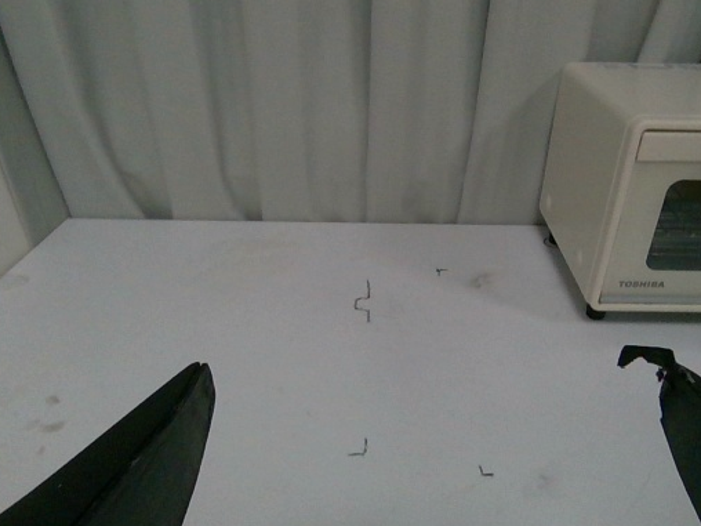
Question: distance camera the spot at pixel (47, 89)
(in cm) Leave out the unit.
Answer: 60.1

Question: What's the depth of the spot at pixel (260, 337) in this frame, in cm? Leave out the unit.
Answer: 51.2

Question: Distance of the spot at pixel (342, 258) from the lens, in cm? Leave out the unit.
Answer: 62.1

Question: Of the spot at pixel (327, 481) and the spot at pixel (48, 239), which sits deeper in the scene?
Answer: spot at pixel (48, 239)

